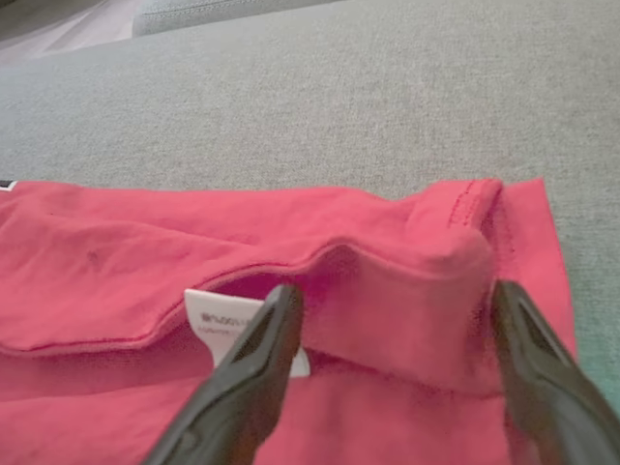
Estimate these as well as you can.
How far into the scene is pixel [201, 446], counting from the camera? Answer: 7.1 cm
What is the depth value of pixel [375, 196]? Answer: 16.4 cm
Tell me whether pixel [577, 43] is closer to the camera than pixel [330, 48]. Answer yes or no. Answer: yes
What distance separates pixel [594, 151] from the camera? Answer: 16.1 cm
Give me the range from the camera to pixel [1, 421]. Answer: 14.7 cm
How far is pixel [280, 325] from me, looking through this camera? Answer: 9.5 cm
